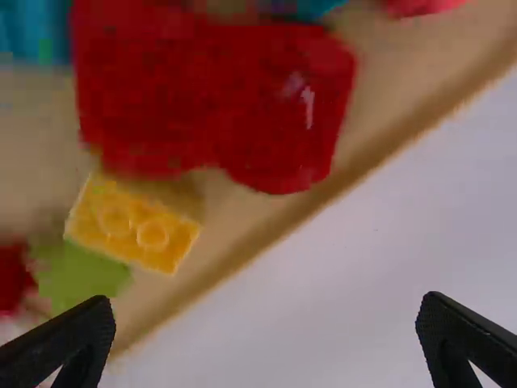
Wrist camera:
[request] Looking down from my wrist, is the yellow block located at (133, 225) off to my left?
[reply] yes
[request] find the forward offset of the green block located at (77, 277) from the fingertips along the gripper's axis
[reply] approx. 3.8cm
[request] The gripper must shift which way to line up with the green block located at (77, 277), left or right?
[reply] left
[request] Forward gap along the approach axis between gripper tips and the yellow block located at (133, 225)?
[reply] approx. 4.4cm
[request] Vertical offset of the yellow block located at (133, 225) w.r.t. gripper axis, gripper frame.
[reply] up by 0.3cm
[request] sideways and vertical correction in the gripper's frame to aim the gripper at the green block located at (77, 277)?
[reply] left by 8.4cm, down by 2.0cm
